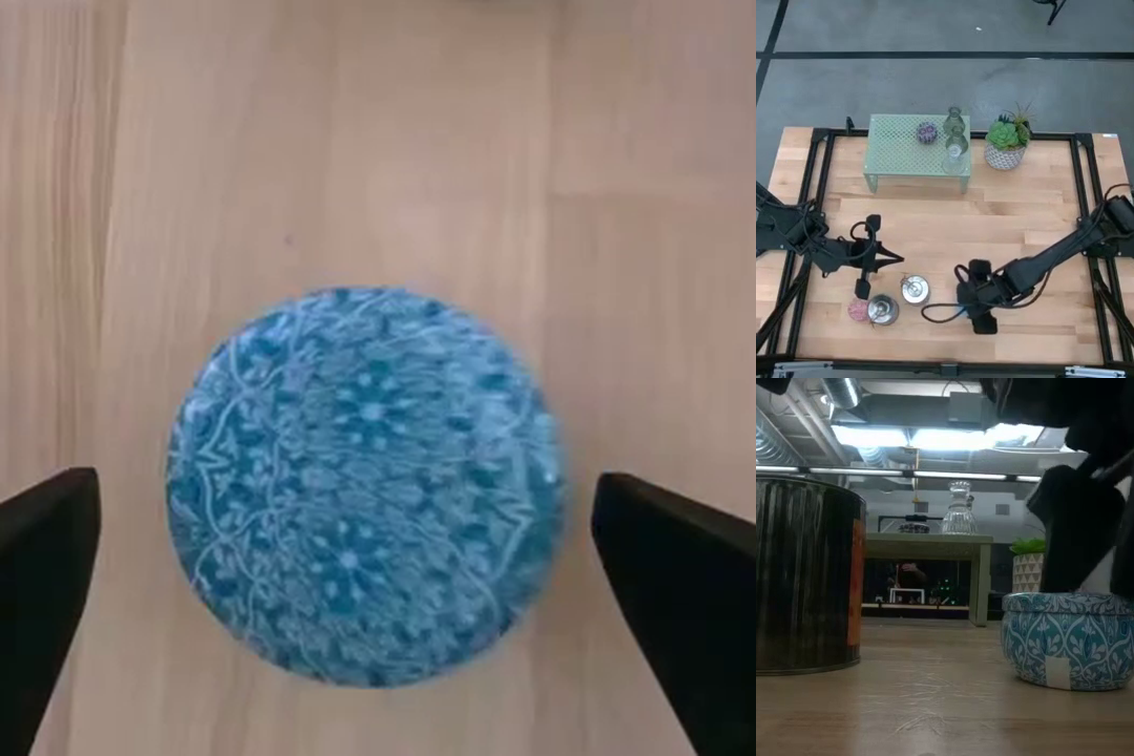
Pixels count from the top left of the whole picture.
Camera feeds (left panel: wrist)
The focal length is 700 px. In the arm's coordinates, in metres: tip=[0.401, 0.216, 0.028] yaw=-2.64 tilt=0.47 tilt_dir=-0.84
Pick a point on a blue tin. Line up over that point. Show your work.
Blue tin: at (362, 483)
Going straight down, the gripper lands at: (358, 504)
Error right in the image ≈ 0.001 m
Error up in the image ≈ 0.004 m
Image right, in the arm's axes = (cos(yaw), sin(yaw)) = (cos(-2.64), sin(-2.64)) = (-0.877, -0.481)
Image up, in the arm's axes = (-sin(yaw), cos(yaw)) = (0.481, -0.877)
Move = error right × image right + error up × image up = 0.001 × (-0.877, -0.481) + 0.004 × (0.481, -0.877) = (0.001, -0.004) m
Goal = tip + move = (0.401, 0.216) + (0.001, -0.004) = (0.402, 0.212) m
Distance to move = √(0.001² + (-0.004)²) = 0.004 m
Lined up before moving (within 0.02 m)? 0.004 < 0.02, so yes
